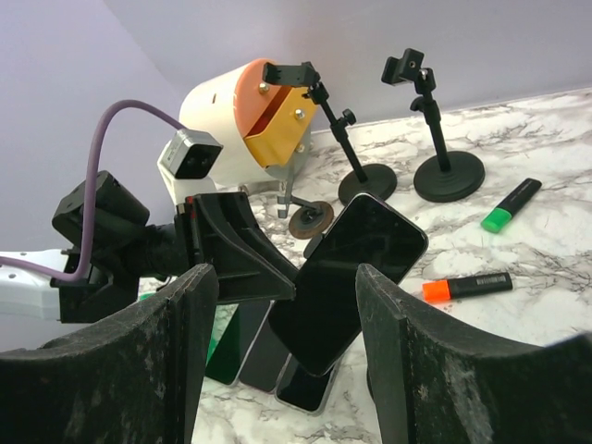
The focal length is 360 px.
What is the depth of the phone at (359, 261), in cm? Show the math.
True size ≈ 14.2 cm
Endpoints: (289, 349), (398, 213)
Size in pixels = √((398 − 289)² + (349 − 213)²) = 174 px
Distance from the camera = focal length × true size ÷ size in pixels = 360 × 14.2 ÷ 174 = 29.4 cm
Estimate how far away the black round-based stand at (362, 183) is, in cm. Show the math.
True size ≈ 11.1 cm
Endpoints: (338, 187), (396, 179)
Size in pixels = √((396 − 338)² + (187 − 179)²) = 59 px
Distance from the camera = focal length × true size ÷ size in pixels = 360 × 11.1 ÷ 59 = 67.7 cm
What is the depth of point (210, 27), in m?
0.818
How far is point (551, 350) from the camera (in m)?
0.038
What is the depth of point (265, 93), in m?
0.716
